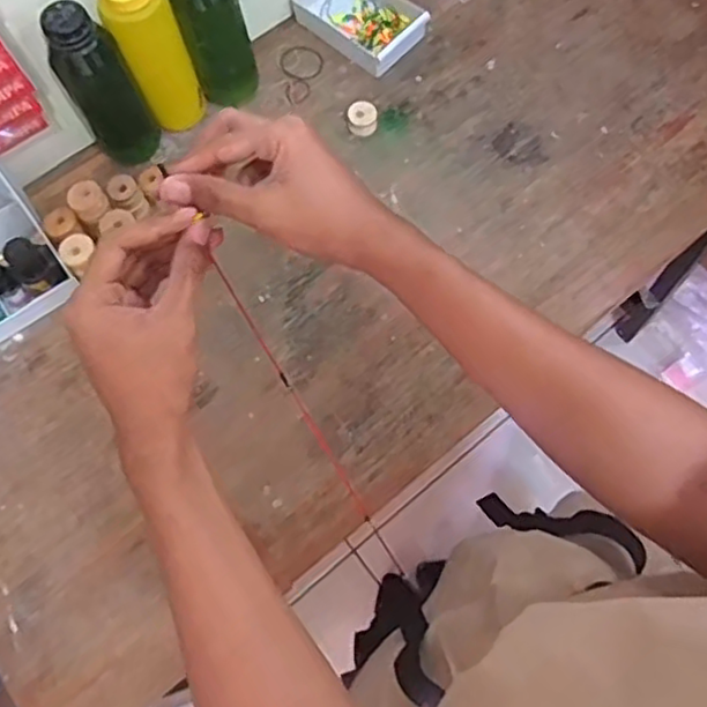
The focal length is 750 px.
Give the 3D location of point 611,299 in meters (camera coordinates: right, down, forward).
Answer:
(0.256, -0.054, 0.733)

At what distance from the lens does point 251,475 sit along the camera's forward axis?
68.0 centimetres

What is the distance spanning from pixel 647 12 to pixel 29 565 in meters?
0.840

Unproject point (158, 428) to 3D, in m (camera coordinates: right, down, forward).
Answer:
(-0.103, 0.039, 0.406)

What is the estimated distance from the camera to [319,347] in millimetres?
715

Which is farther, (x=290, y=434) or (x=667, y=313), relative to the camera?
(x=667, y=313)

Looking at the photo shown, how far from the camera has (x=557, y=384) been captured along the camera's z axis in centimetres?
40.0

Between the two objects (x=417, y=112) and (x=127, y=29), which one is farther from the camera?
(x=417, y=112)

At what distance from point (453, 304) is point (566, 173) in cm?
41.2

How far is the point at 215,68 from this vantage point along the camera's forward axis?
751mm

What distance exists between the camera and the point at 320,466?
26.69 inches

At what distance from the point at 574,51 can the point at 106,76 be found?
1.580ft

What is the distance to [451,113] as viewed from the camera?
2.555ft

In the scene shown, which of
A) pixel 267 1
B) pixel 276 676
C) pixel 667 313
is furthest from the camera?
pixel 667 313

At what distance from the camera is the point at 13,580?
2.164 feet

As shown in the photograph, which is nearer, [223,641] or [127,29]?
[223,641]

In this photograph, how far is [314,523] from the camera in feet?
2.173

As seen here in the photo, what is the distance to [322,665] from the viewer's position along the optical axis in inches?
15.62

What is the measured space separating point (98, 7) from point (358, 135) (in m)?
0.277

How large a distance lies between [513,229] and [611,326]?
78.0 centimetres

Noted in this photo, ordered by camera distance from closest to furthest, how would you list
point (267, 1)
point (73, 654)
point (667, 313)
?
point (73, 654), point (267, 1), point (667, 313)

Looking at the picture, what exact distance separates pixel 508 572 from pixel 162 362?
30.5 centimetres

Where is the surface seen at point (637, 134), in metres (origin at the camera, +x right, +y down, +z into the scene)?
(0.303, -0.234, 0.772)
